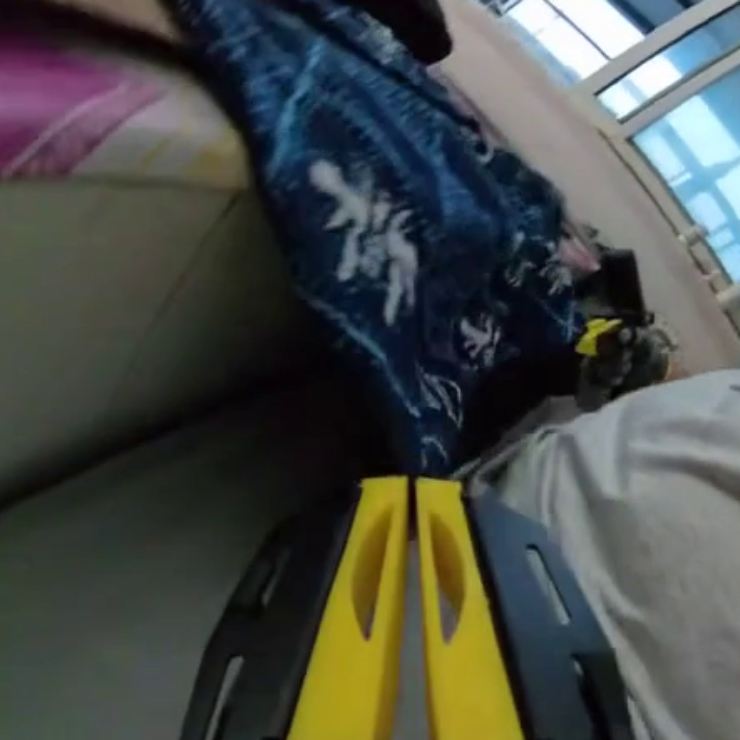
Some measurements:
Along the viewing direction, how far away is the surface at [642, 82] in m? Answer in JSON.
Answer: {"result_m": 1.24}
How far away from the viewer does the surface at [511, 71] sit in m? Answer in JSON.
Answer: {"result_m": 1.32}
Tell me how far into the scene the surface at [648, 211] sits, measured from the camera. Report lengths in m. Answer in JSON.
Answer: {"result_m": 1.22}
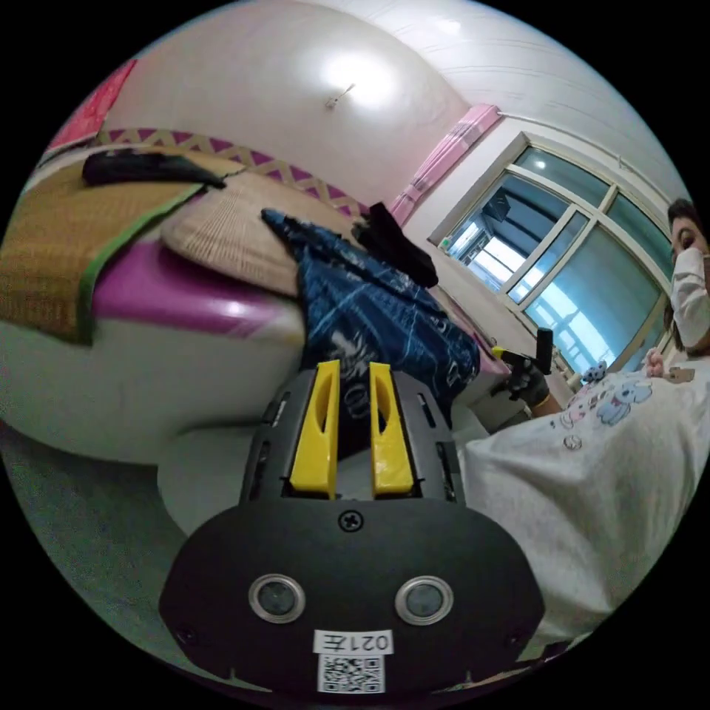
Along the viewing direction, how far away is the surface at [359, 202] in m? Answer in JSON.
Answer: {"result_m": 1.75}
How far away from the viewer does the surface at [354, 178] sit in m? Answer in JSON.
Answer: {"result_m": 1.53}
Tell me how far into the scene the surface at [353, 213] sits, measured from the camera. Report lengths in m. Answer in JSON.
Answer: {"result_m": 1.83}
